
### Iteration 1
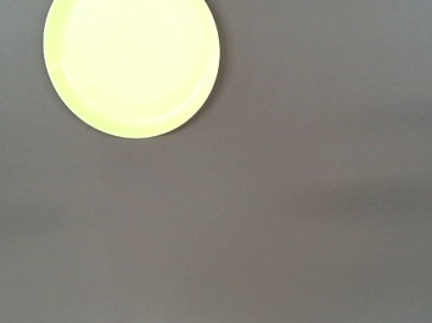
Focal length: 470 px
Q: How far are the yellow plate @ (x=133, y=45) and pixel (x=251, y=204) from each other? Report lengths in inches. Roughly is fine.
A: 9 in
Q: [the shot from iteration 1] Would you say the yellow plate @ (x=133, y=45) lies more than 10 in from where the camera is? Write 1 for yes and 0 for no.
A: 1

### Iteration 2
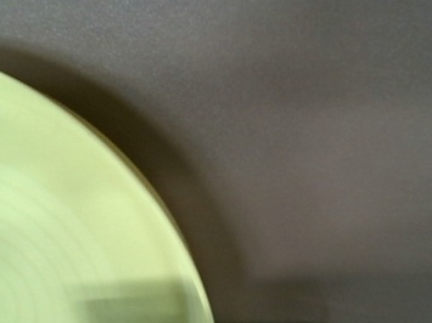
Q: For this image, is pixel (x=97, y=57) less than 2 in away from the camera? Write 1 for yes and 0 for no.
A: 0
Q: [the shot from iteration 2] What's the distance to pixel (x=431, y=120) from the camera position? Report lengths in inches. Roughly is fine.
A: 5 in
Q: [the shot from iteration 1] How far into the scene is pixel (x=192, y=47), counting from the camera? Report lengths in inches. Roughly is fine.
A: 20 in
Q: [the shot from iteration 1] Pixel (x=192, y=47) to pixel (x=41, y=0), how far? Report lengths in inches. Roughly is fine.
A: 7 in
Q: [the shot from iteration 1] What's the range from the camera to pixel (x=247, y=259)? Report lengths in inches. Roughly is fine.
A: 23 in
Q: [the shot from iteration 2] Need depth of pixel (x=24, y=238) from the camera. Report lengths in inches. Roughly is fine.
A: 6 in
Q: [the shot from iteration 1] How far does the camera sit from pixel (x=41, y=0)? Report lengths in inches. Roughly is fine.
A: 20 in
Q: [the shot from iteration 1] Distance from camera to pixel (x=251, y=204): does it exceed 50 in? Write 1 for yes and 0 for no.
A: 0
